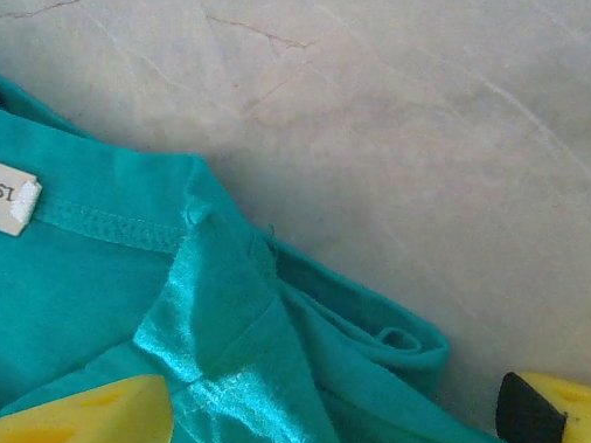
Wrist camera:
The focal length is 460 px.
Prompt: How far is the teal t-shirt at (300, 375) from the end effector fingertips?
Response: ~0.013 meters

